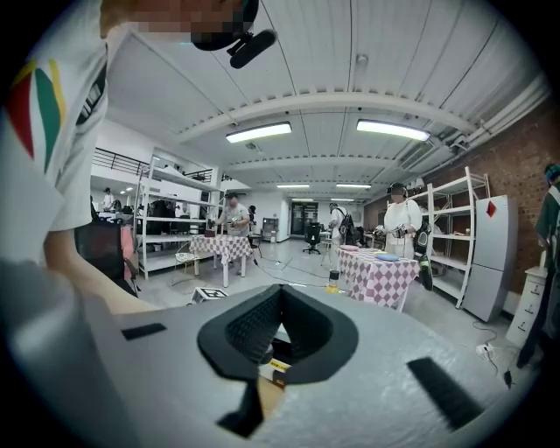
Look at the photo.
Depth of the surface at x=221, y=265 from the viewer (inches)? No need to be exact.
Roughly 110 in.
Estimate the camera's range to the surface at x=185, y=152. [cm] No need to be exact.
Roughly 319 cm.
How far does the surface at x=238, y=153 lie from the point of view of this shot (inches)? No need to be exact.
Roughly 136 in.
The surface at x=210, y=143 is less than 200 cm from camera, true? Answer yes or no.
No.
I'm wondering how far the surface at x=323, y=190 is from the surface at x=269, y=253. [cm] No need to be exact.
Roughly 356 cm.
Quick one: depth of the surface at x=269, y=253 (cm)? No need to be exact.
Roughly 429 cm.
